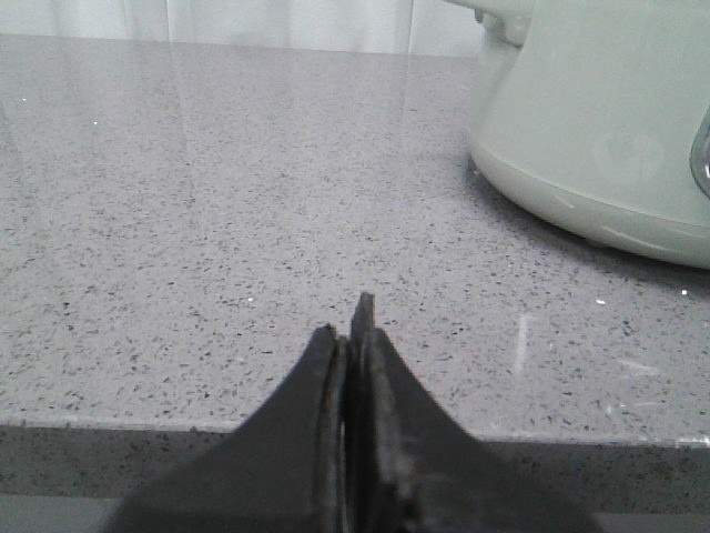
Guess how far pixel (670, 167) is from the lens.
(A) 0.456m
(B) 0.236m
(B)
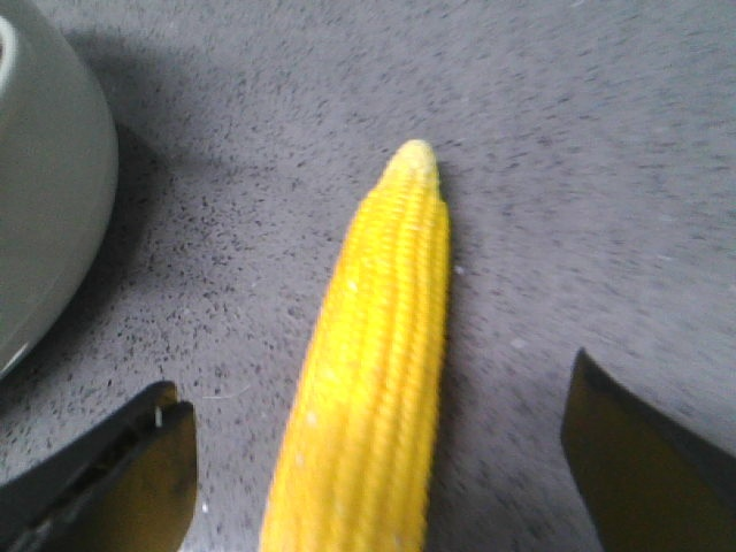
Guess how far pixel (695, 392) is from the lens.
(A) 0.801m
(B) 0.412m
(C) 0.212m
(C)
